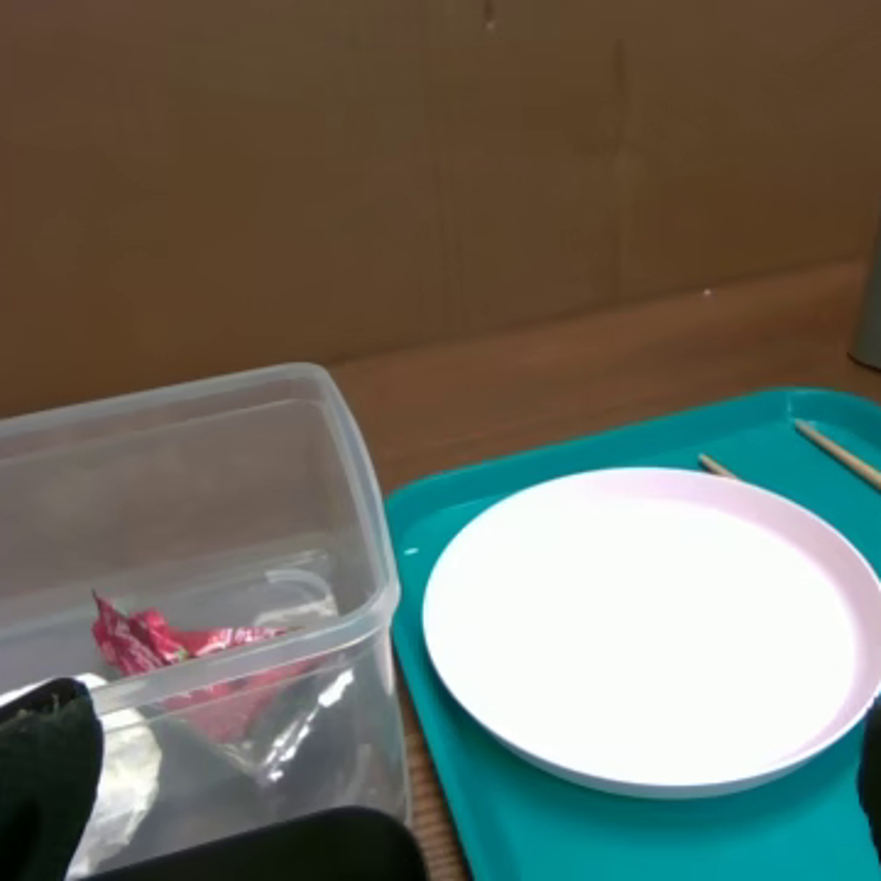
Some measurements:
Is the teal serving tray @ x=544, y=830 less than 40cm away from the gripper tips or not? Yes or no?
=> yes
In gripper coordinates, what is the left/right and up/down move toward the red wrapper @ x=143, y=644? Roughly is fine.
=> Move the gripper 15cm to the left and 16cm down.
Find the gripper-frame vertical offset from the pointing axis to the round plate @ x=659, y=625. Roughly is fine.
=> It's 15cm down.
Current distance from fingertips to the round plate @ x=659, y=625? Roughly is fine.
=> It's 26cm.
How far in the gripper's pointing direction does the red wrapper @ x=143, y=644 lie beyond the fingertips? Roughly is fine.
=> 20cm along the approach axis.
